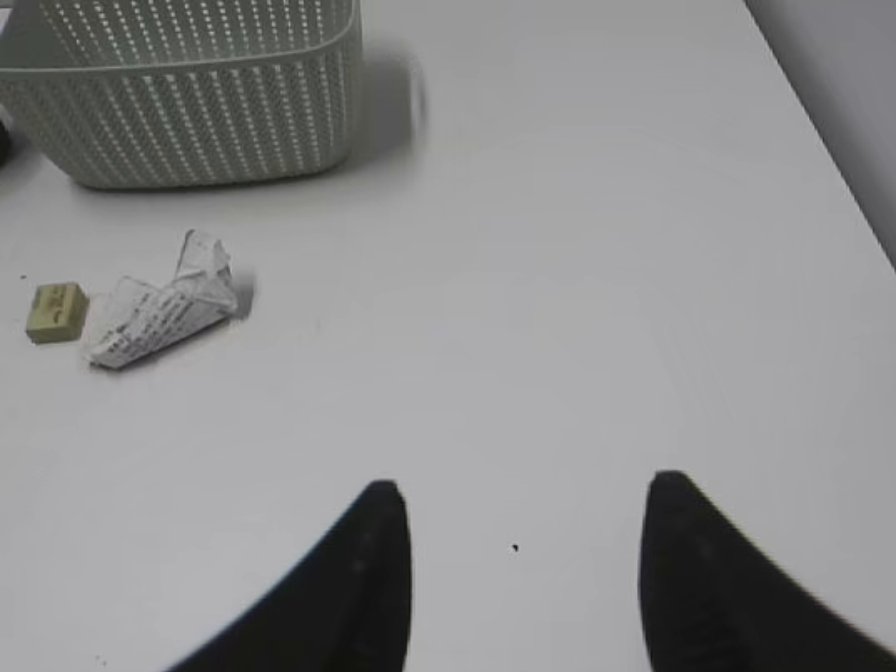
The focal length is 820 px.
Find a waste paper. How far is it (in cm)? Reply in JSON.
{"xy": [161, 309], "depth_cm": 41.2}
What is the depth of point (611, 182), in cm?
49.9
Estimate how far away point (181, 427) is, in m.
0.39
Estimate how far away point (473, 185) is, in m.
0.50
